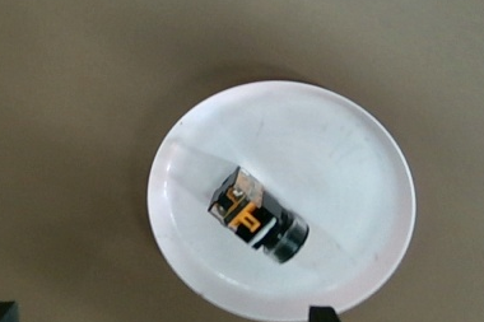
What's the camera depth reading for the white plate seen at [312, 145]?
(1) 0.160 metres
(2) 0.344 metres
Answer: (2)
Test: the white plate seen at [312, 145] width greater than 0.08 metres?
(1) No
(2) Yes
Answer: (2)
